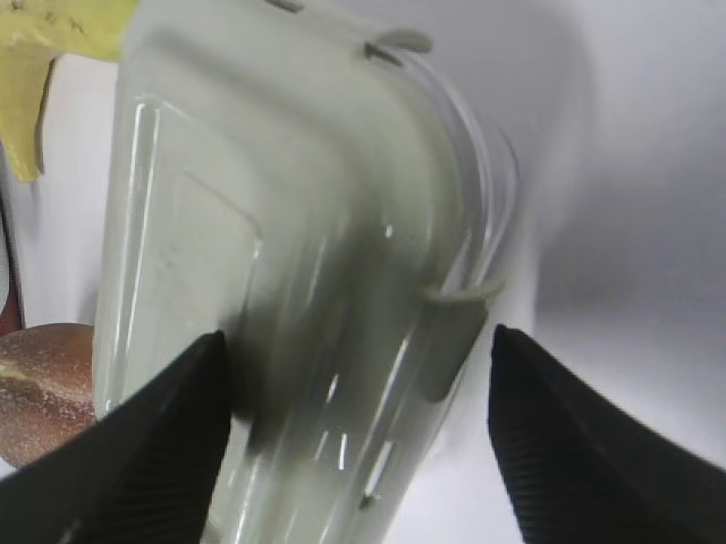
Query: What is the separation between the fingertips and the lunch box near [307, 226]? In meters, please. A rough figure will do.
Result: 0.04 m
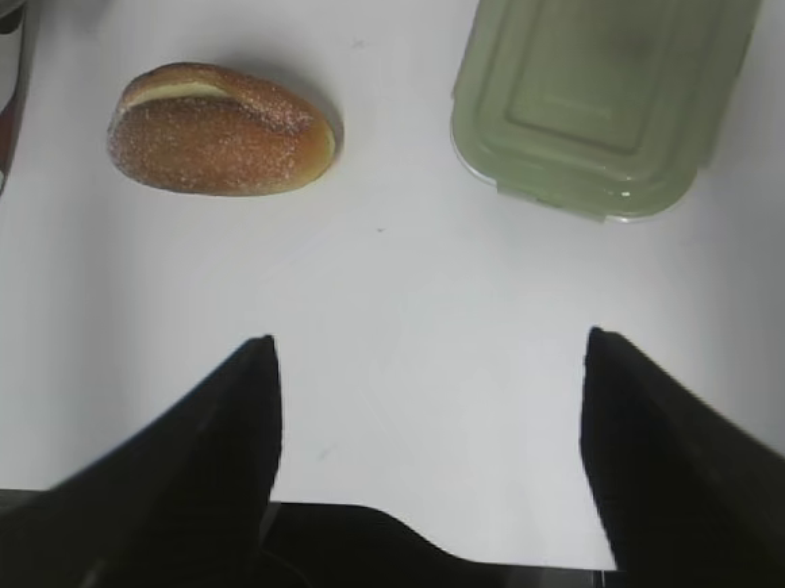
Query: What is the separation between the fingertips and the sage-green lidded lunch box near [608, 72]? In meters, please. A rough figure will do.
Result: 0.18 m
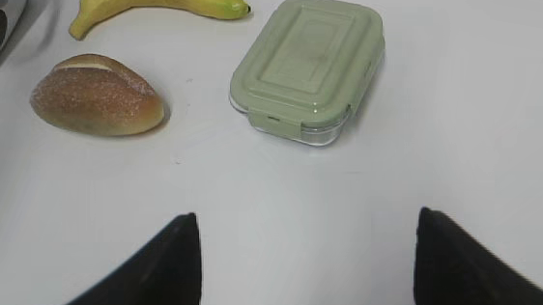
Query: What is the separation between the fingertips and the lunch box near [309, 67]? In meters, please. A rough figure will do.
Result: 0.28 m
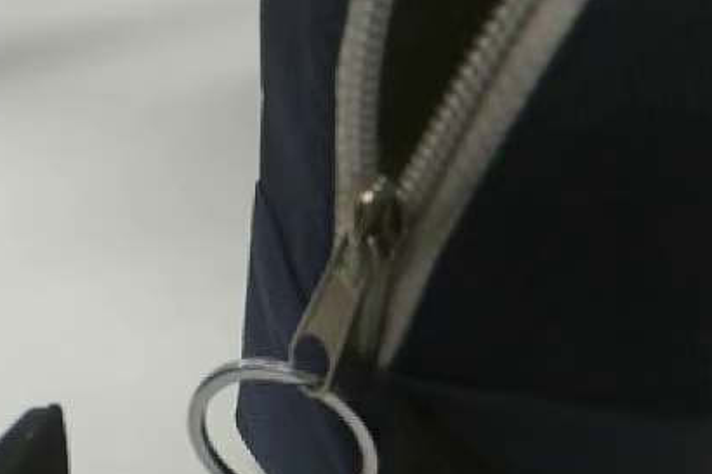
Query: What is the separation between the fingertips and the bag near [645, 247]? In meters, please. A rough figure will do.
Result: 0.06 m
